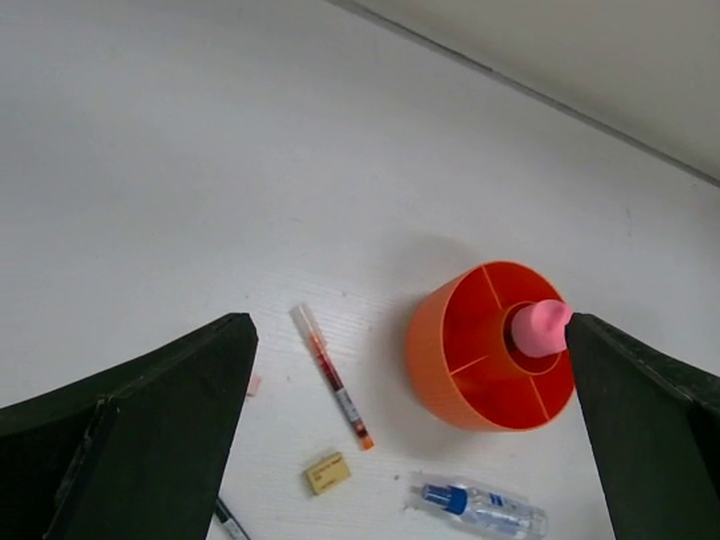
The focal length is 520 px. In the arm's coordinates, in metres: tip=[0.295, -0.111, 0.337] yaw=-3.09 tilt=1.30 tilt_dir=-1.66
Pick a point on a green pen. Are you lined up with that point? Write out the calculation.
Green pen: at (227, 519)
Spot straight below the gripper: (239, 419)
Gap right in the image ~ 0.000 m
Gap up in the image ~ -0.073 m
Image right, in the arm's axes = (cos(yaw), sin(yaw)) = (cos(-3.09), sin(-3.09)) = (-0.999, -0.052)
Image up, in the arm's axes = (-sin(yaw), cos(yaw)) = (0.052, -0.999)
Move = gap right * image right + gap up * image up = 0.000 * (-0.999, -0.052) + (-0.073) * (0.052, -0.999) = (-0.004, 0.073) m
New position = tip + move = (0.295, -0.111) + (-0.004, 0.073) = (0.291, -0.038) m
Length of the move = sqrt((-0.004)**2 + 0.073**2) = 0.073 m
Lined up (within 0.02 m)? 0.073 >= 0.02, so no
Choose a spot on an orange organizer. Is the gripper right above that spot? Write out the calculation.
Orange organizer: at (476, 382)
Spot straight below the gripper: (239, 419)
Gap right in the image ~ 0.197 m
Gap up in the image ~ 0.037 m
Image right, in the arm's axes = (cos(yaw), sin(yaw)) = (cos(-3.09), sin(-3.09)) = (-0.999, -0.052)
Image up, in the arm's axes = (-sin(yaw), cos(yaw)) = (0.052, -0.999)
Move = gap right * image right + gap up * image up = 0.197 * (-0.999, -0.052) + 0.037 * (0.052, -0.999) = (-0.195, -0.047) m
New position = tip + move = (0.295, -0.111) + (-0.195, -0.047) = (0.100, -0.158) m
Length of the move = sqrt((-0.195)**2 + (-0.047)**2) = 0.201 m
Lined up (within 0.02 m)? 0.201 >= 0.02, so no
